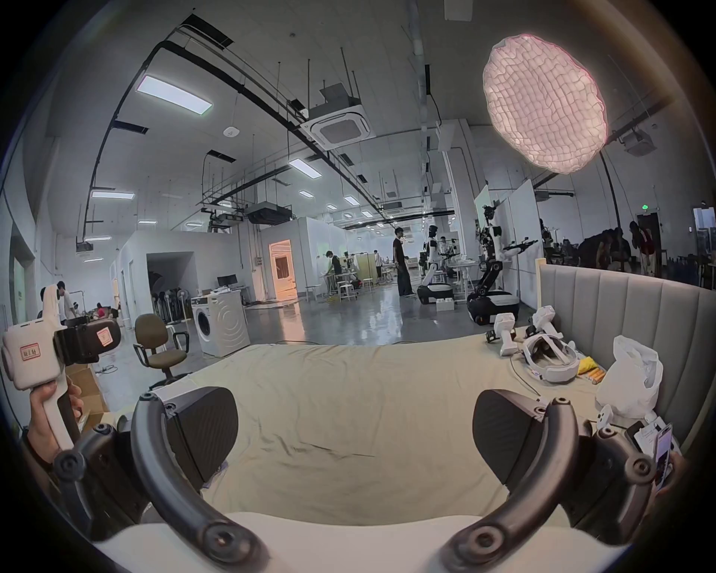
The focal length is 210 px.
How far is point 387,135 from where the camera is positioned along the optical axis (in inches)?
224.58

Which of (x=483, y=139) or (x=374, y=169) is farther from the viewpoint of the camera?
(x=374, y=169)

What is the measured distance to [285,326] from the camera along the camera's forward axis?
154.57 inches

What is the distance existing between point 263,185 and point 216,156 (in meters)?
2.527

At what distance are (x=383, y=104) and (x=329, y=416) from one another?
637.1cm

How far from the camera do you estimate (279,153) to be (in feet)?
18.877

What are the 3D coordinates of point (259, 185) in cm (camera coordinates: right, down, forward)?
(-400.0, -406.5, 734.0)

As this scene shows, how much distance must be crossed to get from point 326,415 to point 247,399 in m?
0.361

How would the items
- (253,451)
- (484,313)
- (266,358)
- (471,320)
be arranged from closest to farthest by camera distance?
(253,451) → (266,358) → (484,313) → (471,320)

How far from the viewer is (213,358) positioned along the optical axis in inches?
91.15

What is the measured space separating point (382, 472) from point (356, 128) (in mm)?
3931

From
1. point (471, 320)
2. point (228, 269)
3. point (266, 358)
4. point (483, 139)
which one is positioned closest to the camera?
point (266, 358)

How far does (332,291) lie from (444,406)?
22.994 ft

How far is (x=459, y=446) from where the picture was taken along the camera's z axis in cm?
38.8

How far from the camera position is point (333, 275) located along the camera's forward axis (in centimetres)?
732.5

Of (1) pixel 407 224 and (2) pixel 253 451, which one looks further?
(1) pixel 407 224

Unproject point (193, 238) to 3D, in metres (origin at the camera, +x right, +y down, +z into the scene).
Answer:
(-5.728, -1.673, 5.798)

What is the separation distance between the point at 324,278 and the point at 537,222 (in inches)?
261.12

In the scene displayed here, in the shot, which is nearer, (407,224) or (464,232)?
(464,232)

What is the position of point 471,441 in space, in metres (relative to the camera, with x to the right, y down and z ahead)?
(0.286, 0.391, 0.392)

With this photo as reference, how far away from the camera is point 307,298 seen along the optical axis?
273.81 inches

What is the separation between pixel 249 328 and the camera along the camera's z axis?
402.2cm

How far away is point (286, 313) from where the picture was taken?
5.158 metres
